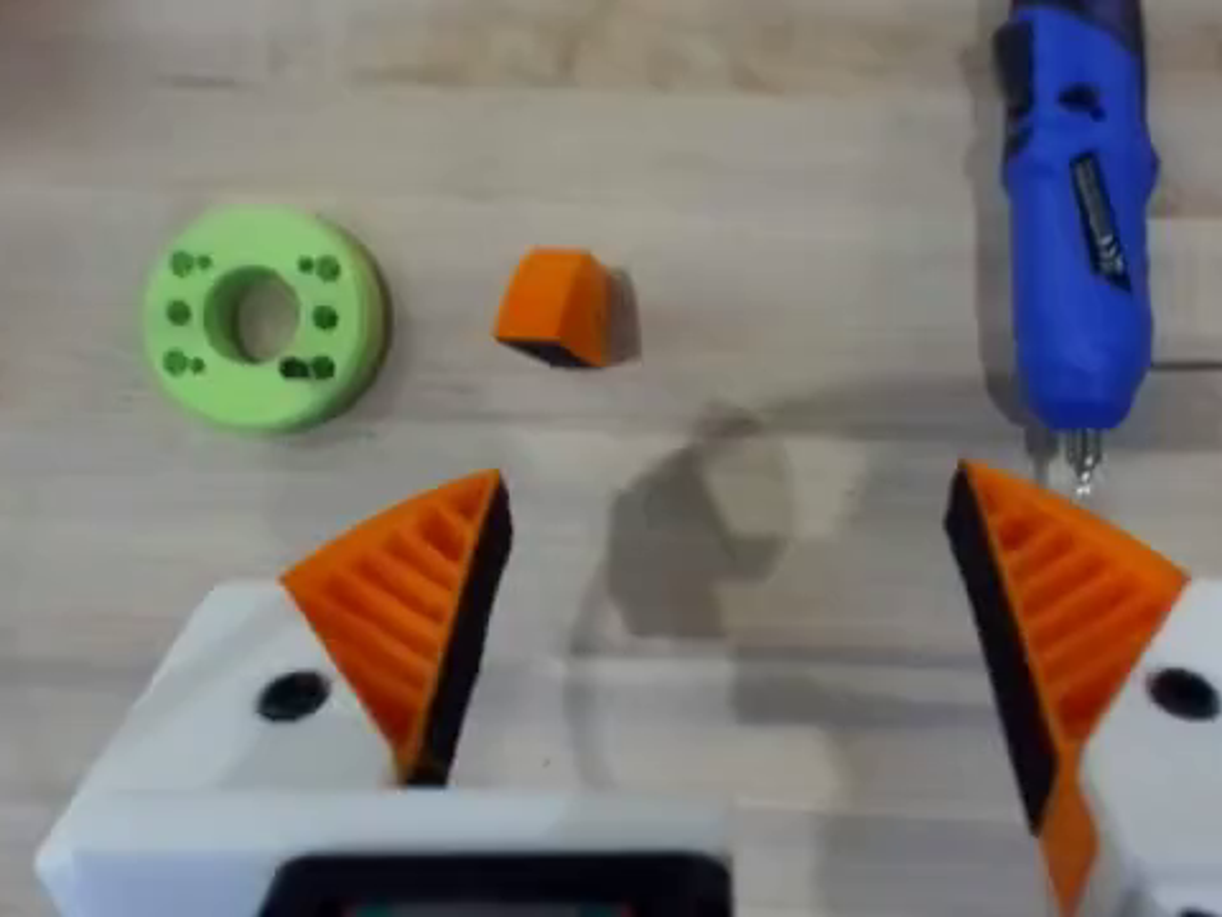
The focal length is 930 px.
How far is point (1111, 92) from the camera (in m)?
0.326
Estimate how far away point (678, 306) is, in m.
0.368
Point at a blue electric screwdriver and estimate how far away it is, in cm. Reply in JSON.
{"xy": [1078, 151], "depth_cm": 32.4}
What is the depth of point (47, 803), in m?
0.374
